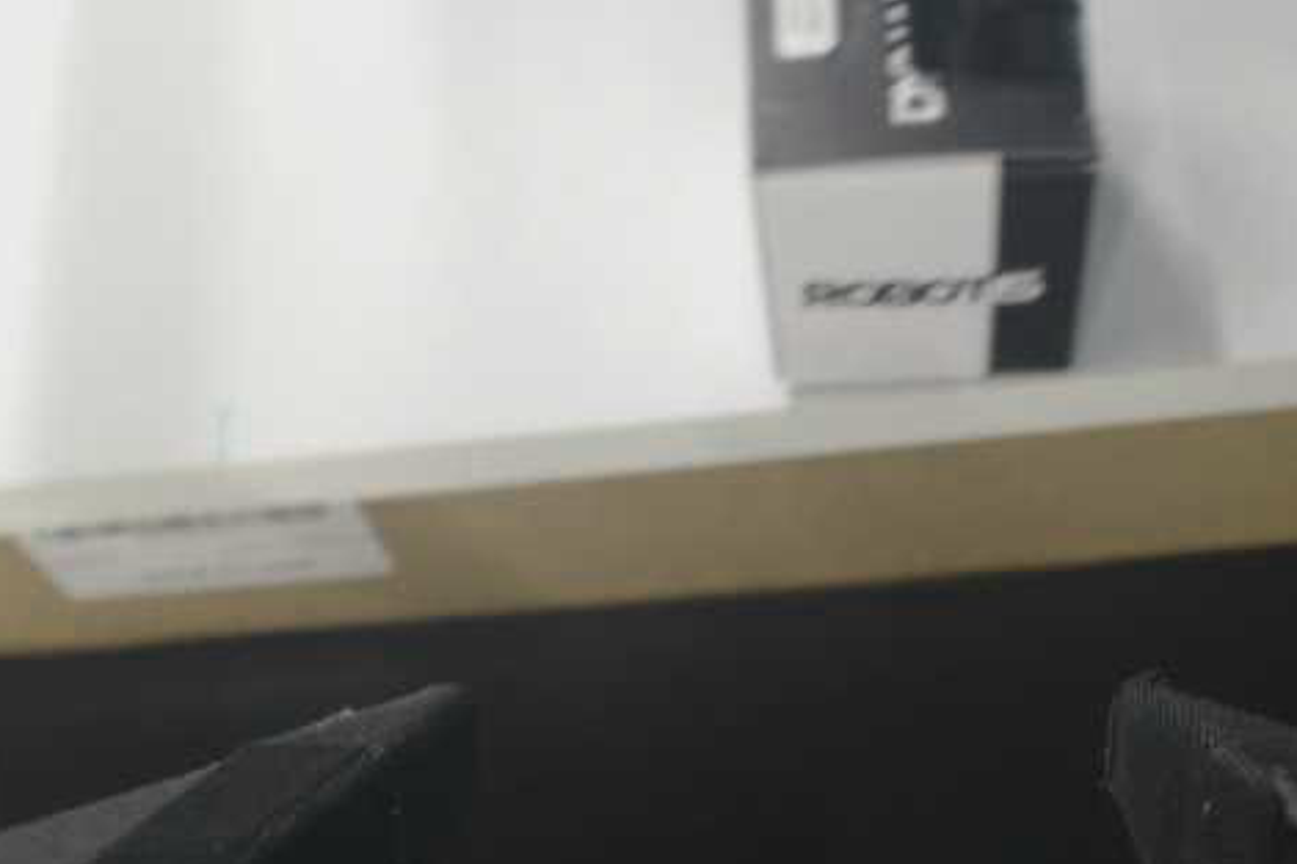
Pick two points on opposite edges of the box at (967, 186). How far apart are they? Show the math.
True size ≈ 4.6 cm
Edge pixels: (758, 192), (1092, 183)
Size in pixels = √((1092 − 758)² + (192 − 183)²) = 334 px
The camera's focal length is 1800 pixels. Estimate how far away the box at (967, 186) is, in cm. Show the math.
Depth = focal length × true size ÷ size in pixels = 1800 × 4.6 ÷ 334 = 24.8 cm
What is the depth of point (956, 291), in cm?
26.9
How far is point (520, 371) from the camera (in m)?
0.300
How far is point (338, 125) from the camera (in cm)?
32.1
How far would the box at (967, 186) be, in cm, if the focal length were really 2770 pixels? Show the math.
Depth = focal length × true size ÷ size in pixels = 2770 × 4.6 ÷ 334 = 38.1 cm
